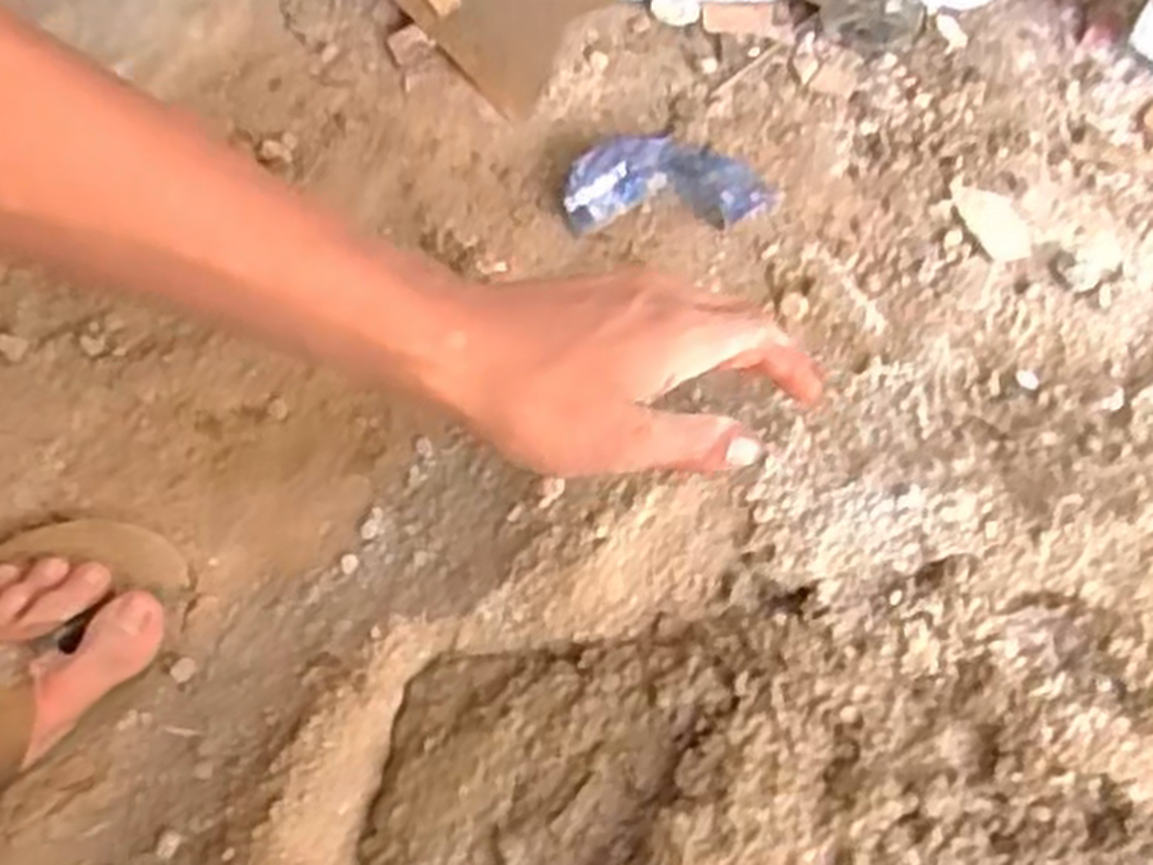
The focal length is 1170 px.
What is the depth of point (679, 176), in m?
0.661
